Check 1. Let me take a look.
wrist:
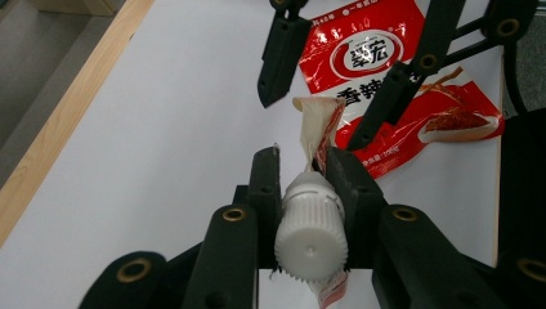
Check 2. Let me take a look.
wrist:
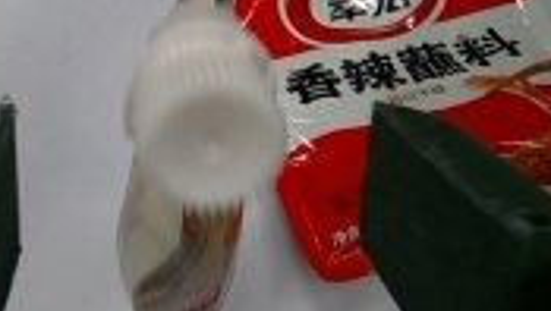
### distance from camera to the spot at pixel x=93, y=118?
331 millimeters

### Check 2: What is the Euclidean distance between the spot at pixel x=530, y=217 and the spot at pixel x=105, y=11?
323 millimeters

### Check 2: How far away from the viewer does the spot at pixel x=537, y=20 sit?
365 millimeters

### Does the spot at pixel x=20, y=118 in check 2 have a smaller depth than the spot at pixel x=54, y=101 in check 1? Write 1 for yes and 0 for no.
1

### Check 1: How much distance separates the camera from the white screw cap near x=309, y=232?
72 millimeters

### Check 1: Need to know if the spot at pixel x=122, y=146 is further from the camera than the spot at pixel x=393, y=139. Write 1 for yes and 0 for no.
1

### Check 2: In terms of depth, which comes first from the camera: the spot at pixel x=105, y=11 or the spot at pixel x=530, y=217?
the spot at pixel x=530, y=217

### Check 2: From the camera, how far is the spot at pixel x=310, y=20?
366 millimeters

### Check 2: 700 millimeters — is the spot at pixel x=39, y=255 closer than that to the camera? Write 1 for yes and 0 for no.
1

